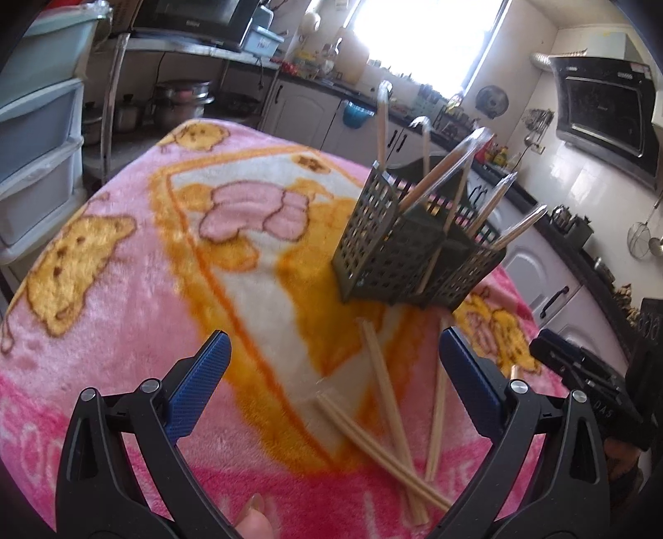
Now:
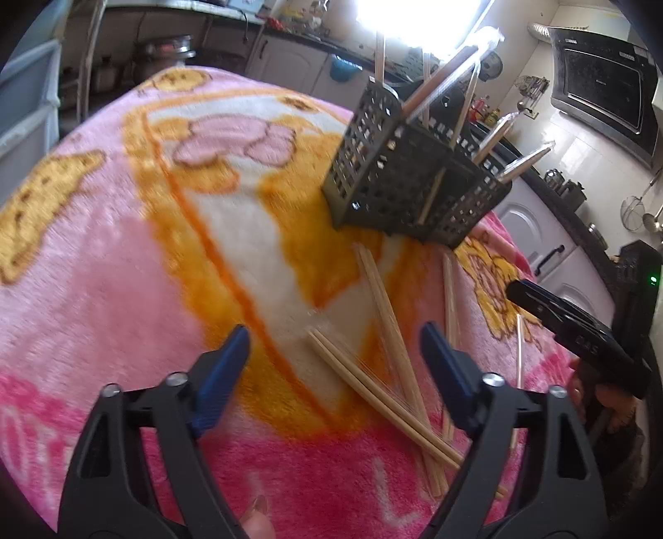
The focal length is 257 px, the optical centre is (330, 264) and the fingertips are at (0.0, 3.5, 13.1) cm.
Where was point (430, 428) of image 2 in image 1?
[414, 471]
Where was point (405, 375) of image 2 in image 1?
[395, 428]
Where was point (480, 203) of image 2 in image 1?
[476, 270]
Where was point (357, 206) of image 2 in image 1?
[362, 283]
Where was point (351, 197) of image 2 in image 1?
[356, 277]
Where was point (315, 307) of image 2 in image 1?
[323, 375]
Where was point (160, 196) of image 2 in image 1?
[191, 272]
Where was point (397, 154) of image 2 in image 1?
[396, 242]
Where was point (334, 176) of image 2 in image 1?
[342, 254]
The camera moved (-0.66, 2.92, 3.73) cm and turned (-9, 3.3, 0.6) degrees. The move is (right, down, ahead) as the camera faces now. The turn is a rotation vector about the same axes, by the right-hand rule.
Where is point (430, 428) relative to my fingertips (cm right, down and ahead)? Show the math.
In image 1: (414, 471)
Lens distortion: too large to triangulate
Estimated depth ≈ 12.4 cm
Right of the camera ≈ 6.1 cm
Down from the camera ≈ 10.1 cm
From the fingertips = (right, down, depth) - fingertips = (6.1, 10.1, 12.4) - (0.0, 3.5, 13.1) = (6.1, 6.6, -0.7) cm
Would the fingertips close on that exact spot? no
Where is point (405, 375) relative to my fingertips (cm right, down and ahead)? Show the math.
In image 1: (395, 428)
Lens distortion: too large to triangulate
Estimated depth ≈ 14.8 cm
Right of the camera ≈ 4.8 cm
Down from the camera ≈ 7.1 cm
From the fingertips = (right, down, depth) - fingertips = (4.8, 7.1, 14.8) - (0.0, 3.5, 13.1) = (4.8, 3.6, 1.7) cm
Would the fingertips close on that exact spot? no
